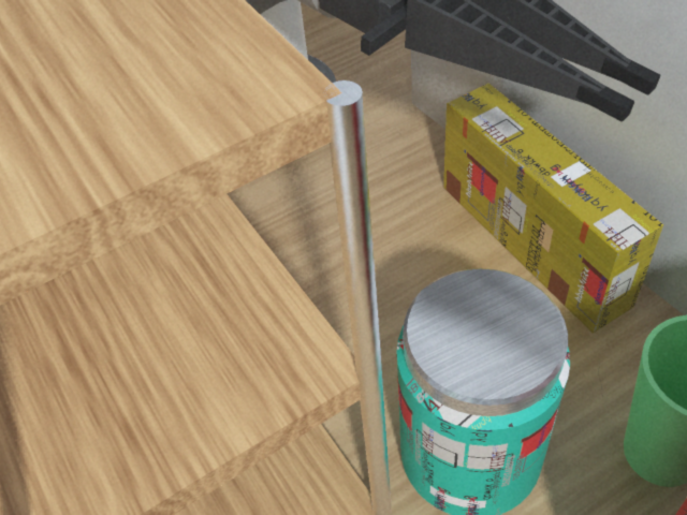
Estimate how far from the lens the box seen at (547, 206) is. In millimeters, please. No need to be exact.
Around 521 millimeters

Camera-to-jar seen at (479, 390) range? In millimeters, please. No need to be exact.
Around 369 millimeters

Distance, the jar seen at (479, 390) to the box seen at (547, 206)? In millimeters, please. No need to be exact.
Around 194 millimeters

